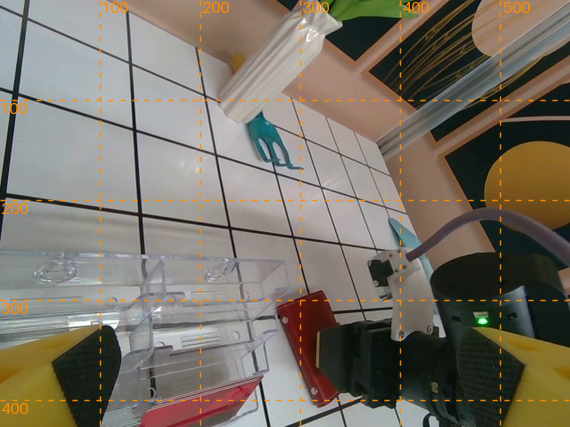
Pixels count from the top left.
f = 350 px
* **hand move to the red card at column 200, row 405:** 2 inches left / 6 inches down / 3 inches forward.
